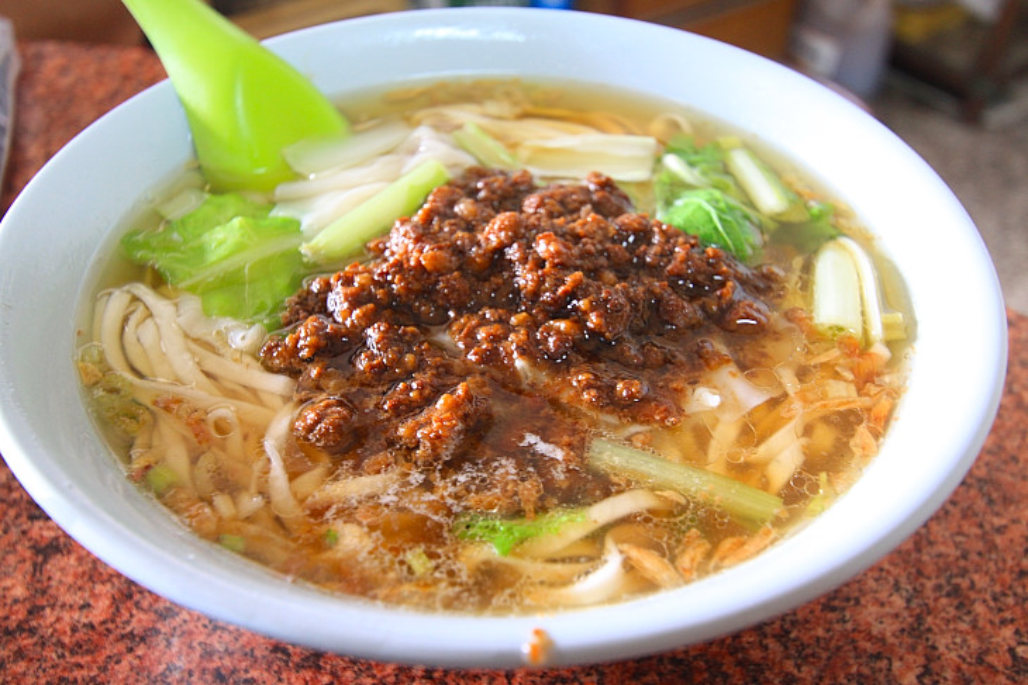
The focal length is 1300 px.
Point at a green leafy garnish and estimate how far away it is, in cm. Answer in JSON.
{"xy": [227, 256], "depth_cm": 28.9}
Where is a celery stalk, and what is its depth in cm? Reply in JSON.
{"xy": [685, 481], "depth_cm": 25.5}
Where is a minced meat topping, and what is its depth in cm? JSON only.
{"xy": [511, 334], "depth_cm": 27.3}
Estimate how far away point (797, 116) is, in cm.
31.3
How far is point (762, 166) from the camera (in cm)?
32.2
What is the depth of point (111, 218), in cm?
28.7
